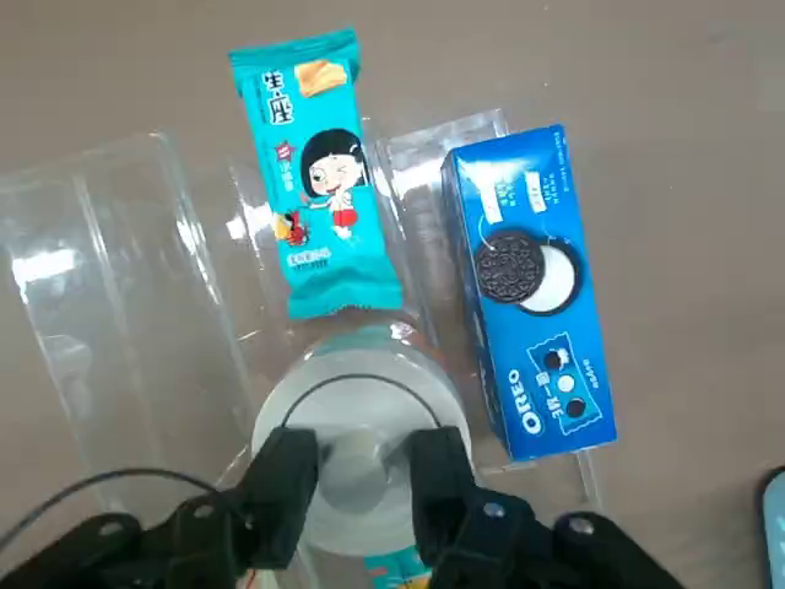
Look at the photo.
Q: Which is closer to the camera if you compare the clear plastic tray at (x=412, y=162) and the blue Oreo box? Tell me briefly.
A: the blue Oreo box
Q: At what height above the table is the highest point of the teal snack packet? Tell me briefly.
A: It reaches 12.6 cm.
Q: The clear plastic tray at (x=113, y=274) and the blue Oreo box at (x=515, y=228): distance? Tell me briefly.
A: Straight line: 27.3 cm.
